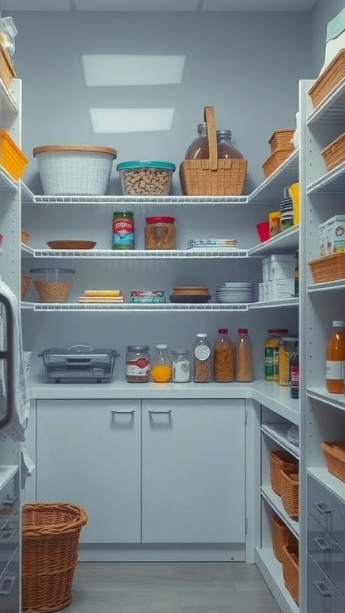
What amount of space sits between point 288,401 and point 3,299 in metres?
1.83

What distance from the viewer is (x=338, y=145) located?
103 inches

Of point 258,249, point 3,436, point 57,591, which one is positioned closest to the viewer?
point 3,436

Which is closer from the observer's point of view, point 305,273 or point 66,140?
point 305,273

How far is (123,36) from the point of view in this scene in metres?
4.38

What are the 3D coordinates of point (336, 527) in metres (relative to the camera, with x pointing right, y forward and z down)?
(0.47, 2.43, 0.63)

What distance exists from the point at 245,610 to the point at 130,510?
809 mm

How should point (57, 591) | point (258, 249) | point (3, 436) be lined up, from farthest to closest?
point (258, 249)
point (57, 591)
point (3, 436)

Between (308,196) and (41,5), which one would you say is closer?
(308,196)

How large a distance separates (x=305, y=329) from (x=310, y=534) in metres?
0.67

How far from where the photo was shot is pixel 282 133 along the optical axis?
11.6 ft

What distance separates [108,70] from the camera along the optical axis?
438cm

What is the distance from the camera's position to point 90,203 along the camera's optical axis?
4119mm

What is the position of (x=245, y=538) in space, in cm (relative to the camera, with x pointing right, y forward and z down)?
(34, 391, 107)

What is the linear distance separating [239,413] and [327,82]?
1.76 meters

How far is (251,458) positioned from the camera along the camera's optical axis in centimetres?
392

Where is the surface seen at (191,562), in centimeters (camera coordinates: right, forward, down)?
(9, 393, 119)

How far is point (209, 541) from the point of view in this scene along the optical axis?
154 inches

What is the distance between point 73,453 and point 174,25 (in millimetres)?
2228

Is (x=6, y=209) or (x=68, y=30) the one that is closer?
(x=6, y=209)

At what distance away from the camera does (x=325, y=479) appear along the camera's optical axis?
260 centimetres

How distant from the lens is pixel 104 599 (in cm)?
338

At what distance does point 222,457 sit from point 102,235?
1305mm
